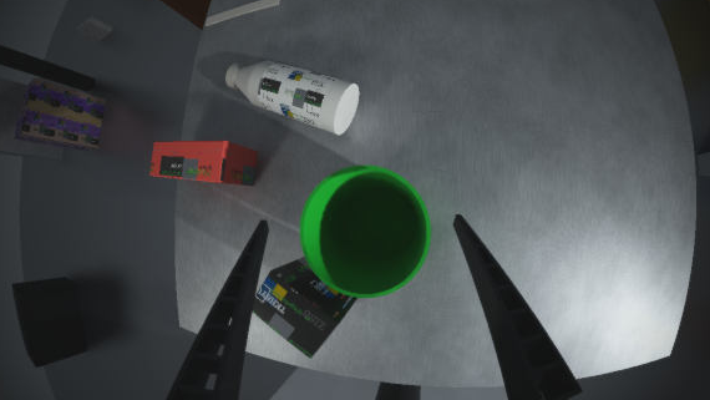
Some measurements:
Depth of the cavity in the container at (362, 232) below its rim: 0.09 m
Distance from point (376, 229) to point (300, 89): 0.15 m
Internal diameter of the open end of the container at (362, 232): 0.08 m
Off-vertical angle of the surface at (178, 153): 90 deg
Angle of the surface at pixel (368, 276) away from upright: 3 deg
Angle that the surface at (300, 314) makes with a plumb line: 90 deg
